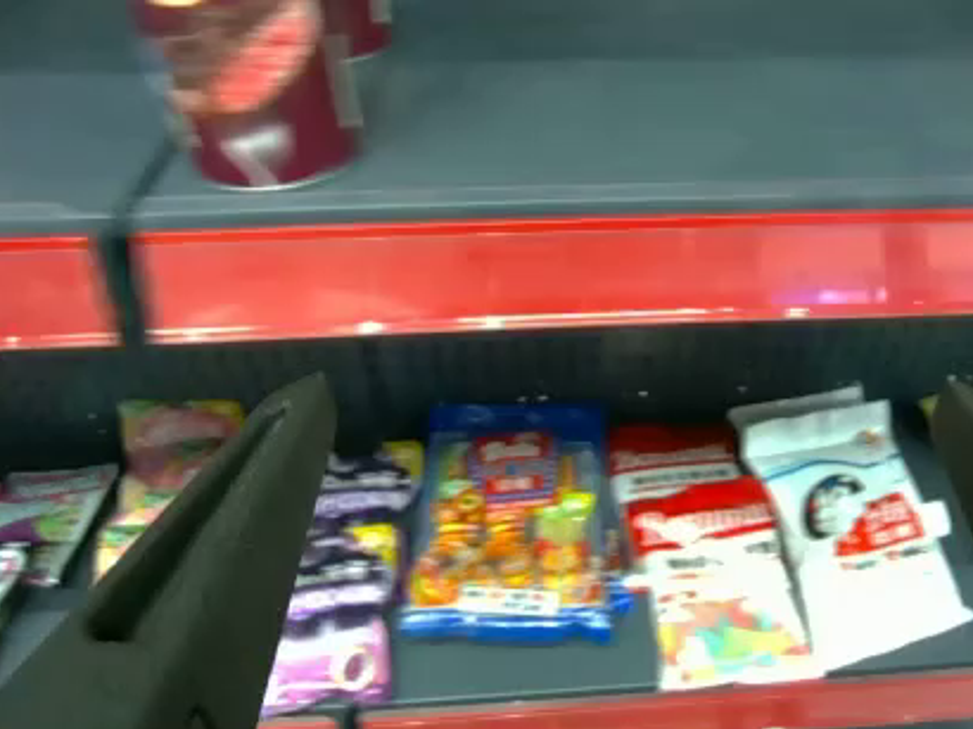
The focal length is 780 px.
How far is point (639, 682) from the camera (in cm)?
59.8
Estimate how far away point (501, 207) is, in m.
0.28
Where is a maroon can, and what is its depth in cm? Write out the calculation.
Location: (257, 81)
Edges: (173, 105), (341, 57)
Apparent size = sqrt((341 - 173)**2 + (105 - 57)**2) = 175 px
Physical size ~ 6.4 cm
Depth = focal length * physical size / apparent size = 780 * 6.4 / 175 = 28.5 cm
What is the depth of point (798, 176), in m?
0.30
